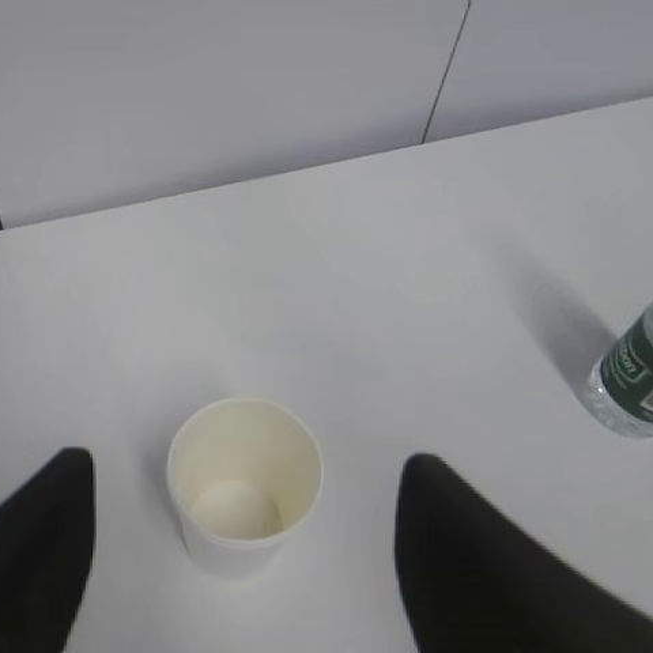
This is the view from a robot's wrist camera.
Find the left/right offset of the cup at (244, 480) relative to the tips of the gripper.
left 0.2 centimeters
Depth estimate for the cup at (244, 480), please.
39.2 centimeters
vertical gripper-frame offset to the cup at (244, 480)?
down 16.4 centimeters
